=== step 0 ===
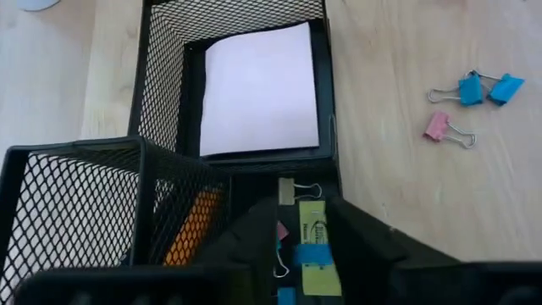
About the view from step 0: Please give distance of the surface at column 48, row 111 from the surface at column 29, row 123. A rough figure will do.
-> 22 mm
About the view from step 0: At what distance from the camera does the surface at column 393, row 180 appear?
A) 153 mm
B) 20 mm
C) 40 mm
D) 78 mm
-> A
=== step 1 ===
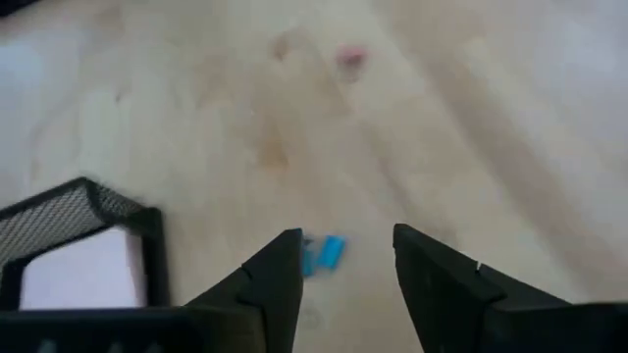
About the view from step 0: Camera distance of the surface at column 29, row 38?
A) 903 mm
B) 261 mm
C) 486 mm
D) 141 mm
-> B
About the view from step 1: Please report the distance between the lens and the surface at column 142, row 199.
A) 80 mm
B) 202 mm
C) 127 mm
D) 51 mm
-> B
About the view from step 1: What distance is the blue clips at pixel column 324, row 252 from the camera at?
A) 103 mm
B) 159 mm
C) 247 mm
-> B
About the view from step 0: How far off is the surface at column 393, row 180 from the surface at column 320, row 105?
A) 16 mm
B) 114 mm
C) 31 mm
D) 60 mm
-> D
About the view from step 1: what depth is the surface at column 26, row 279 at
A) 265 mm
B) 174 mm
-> B
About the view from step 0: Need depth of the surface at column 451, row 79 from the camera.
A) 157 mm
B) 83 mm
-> A
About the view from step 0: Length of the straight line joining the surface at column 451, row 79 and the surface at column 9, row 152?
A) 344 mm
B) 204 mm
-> B
